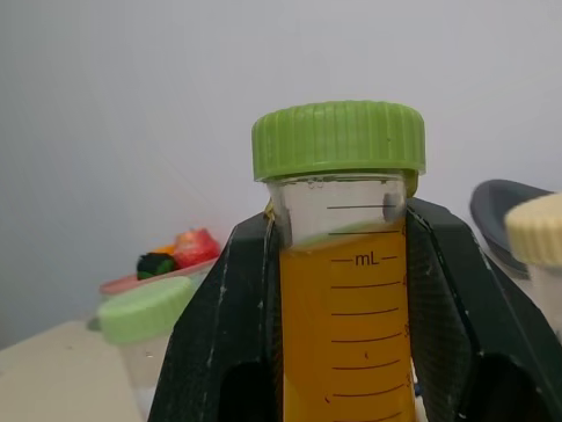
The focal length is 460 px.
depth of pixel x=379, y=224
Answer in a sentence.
I'd say 81 mm.
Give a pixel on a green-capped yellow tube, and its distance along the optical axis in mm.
x=343, y=324, 82 mm
